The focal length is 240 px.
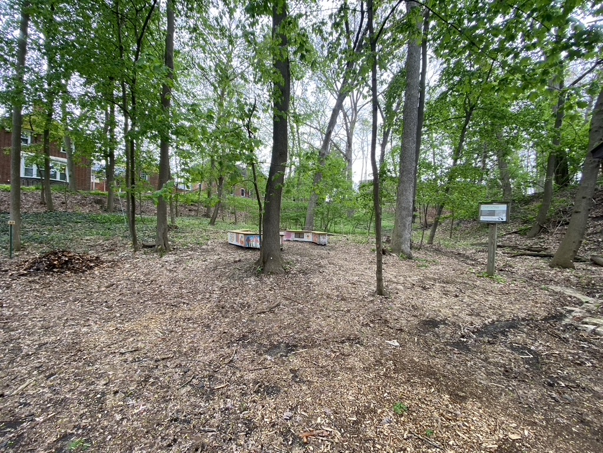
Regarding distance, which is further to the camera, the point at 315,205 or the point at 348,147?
the point at 348,147

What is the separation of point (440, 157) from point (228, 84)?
882 centimetres

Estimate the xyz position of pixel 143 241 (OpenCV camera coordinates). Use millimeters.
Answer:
(-4573, 434, 6859)

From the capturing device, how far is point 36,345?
7.51ft

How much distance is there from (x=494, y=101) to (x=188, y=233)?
36.6 ft

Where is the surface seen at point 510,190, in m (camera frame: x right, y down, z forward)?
(10.14, -1.75, 11.48)

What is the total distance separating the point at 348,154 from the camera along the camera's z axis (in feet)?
54.6

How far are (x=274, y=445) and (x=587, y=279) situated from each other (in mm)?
6410

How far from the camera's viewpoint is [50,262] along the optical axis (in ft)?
14.6

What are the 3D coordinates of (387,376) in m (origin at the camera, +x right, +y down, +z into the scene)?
(0.71, 1.23, 1.94)

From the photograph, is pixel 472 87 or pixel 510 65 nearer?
pixel 510 65

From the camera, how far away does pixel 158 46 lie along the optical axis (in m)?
5.93

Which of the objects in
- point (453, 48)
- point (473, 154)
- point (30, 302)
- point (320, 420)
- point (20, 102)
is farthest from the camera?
point (473, 154)

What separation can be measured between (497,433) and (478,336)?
1.40 meters

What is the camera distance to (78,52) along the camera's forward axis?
4.28 meters

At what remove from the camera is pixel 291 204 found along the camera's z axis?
40.5 ft

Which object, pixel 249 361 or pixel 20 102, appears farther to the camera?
pixel 20 102

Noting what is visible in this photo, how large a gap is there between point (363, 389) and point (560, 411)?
4.36 ft

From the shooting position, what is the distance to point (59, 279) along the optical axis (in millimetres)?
3994

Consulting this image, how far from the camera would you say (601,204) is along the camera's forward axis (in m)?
8.56

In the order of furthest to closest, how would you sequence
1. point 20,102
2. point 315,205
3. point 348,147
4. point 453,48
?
point 348,147 → point 315,205 → point 20,102 → point 453,48

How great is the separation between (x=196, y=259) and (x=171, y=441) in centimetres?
449

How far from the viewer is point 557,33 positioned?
214 centimetres
